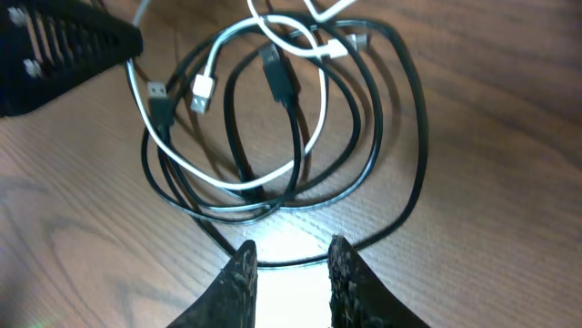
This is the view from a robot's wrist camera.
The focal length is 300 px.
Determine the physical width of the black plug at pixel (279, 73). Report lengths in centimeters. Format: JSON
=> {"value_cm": 2}
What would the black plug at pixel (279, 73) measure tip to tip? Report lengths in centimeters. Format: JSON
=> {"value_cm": 4}
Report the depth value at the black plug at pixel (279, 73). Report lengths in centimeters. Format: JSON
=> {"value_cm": 19}
